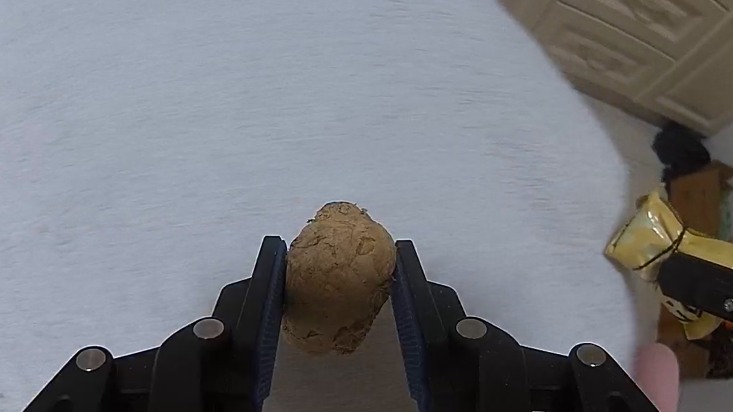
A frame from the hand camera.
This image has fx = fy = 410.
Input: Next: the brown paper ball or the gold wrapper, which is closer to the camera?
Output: The brown paper ball is closest.
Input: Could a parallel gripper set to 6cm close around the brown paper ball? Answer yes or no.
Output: Yes.
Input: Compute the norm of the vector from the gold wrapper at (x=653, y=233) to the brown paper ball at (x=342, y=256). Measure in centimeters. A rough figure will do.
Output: About 12cm.
